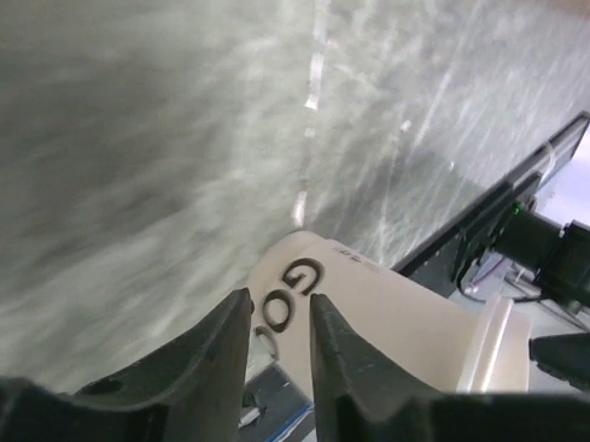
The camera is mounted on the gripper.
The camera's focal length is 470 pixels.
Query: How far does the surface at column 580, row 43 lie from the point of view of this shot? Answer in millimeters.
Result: 469 millimeters
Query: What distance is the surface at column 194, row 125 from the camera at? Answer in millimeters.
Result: 158 millimeters
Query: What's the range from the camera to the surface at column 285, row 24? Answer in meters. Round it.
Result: 0.17 meters
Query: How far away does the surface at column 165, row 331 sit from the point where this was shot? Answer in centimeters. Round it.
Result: 20 centimeters
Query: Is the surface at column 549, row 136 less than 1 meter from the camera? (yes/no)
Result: Yes
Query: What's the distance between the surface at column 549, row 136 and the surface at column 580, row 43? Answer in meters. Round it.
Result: 0.13 meters
